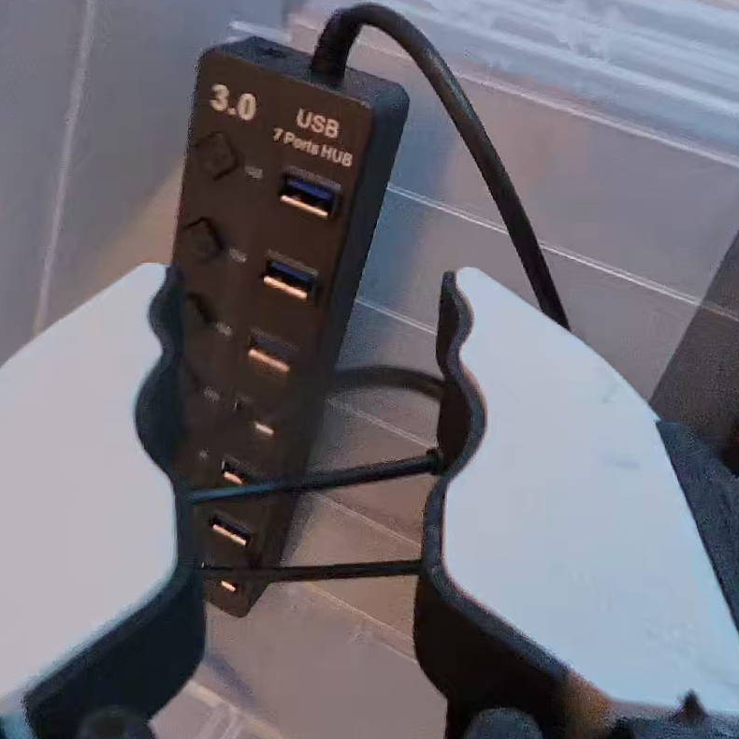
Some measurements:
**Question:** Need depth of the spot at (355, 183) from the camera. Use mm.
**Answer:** 165 mm

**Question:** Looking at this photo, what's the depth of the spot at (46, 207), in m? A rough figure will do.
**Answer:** 0.16 m

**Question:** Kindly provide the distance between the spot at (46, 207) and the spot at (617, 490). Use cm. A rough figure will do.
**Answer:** 13 cm

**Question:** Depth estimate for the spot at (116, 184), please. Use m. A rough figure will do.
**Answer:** 0.18 m

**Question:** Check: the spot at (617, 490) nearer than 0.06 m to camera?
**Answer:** no

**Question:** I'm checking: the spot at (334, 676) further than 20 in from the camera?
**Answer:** no

